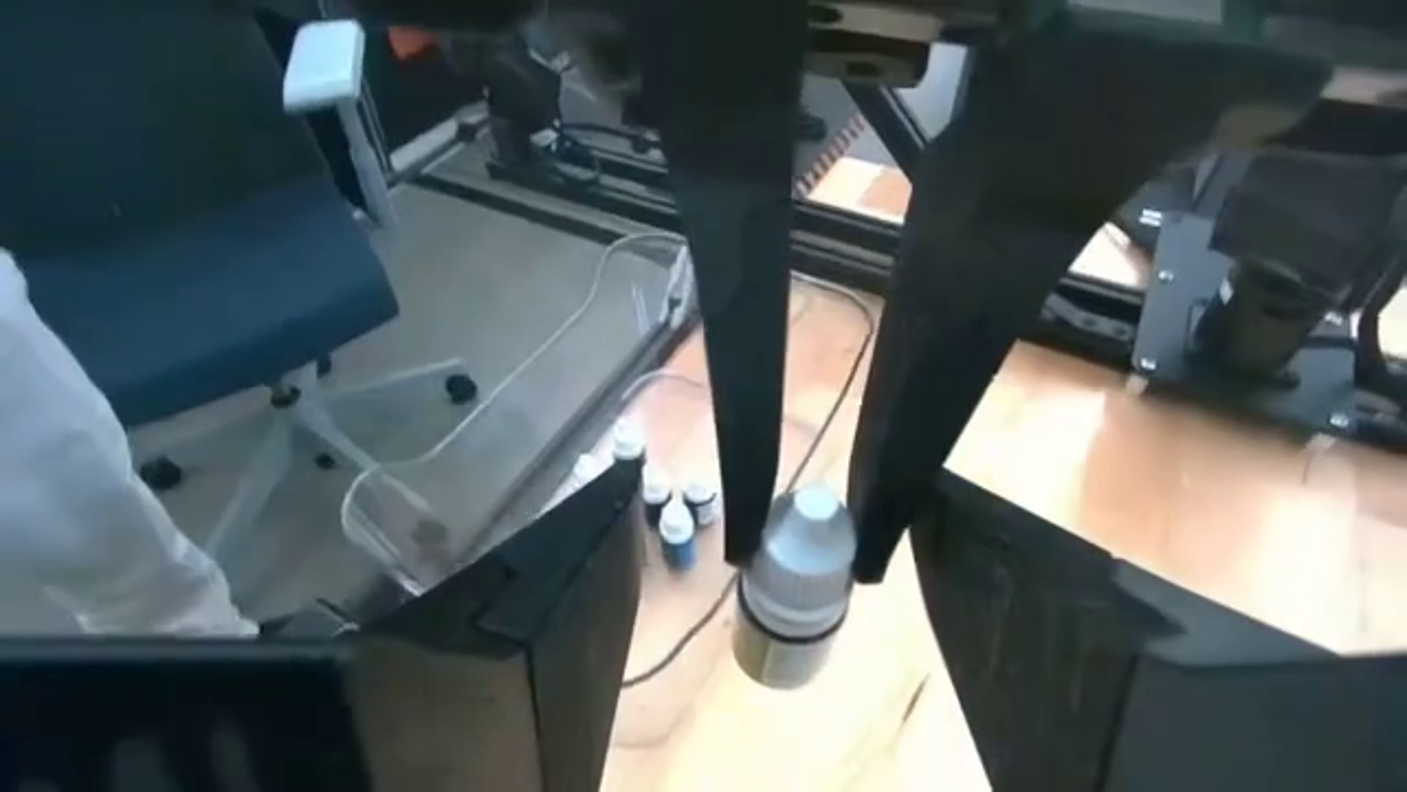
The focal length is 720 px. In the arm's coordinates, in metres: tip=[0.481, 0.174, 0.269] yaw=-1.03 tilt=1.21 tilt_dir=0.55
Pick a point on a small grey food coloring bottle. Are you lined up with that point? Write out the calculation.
Small grey food coloring bottle: at (785, 623)
Where the gripper would land if it went straight down: (770, 513)
Error right in the image: about 0.002 m
Error up in the image: about -0.014 m
Image right, in the arm's axes = (cos(yaw), sin(yaw)) = (cos(-1.03), sin(-1.03)) = (0.515, -0.857)
Image up, in the arm's axes = (-sin(yaw), cos(yaw)) = (0.857, 0.515)
Move = error right * image right + error up * image up = 0.002 * (0.515, -0.857) + (-0.014) * (0.857, 0.515) = (-0.011, -0.009) m
New position = tip + move = (0.481, 0.174) + (-0.011, -0.009) = (0.470, 0.165) m
Distance to move = sqrt((-0.011)^2 + (-0.009)^2) = 0.014 m
Lined up (within 0.02 m)? 0.014 < 0.02, so yes
